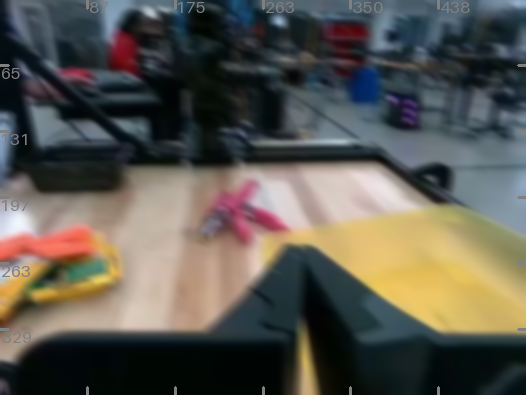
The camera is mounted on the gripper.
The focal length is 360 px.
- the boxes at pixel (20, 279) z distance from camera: 13.2 inches.
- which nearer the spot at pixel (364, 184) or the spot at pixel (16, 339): The spot at pixel (16, 339).
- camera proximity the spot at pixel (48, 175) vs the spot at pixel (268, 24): The spot at pixel (48, 175).
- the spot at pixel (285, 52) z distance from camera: 221.2 inches.
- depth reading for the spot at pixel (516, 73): 174.9 inches.
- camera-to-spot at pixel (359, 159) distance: 31.0 inches.
